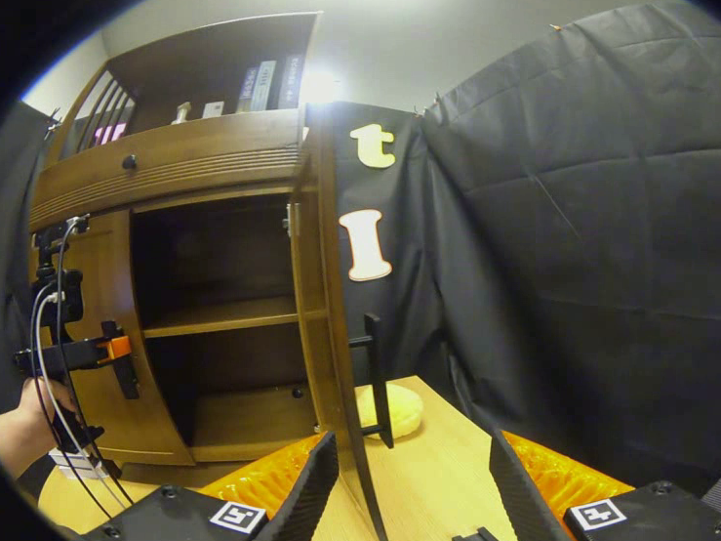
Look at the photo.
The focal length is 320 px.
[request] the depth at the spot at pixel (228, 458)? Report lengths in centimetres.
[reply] 44.3 centimetres.
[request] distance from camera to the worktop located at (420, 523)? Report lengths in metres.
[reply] 0.334 metres.
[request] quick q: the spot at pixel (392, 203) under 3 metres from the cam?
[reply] Yep.
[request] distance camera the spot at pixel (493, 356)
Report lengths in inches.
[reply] 37.5 inches.
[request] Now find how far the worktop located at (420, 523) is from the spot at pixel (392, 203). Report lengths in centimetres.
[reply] 121.2 centimetres.
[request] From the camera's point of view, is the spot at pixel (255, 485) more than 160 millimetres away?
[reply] Nope.
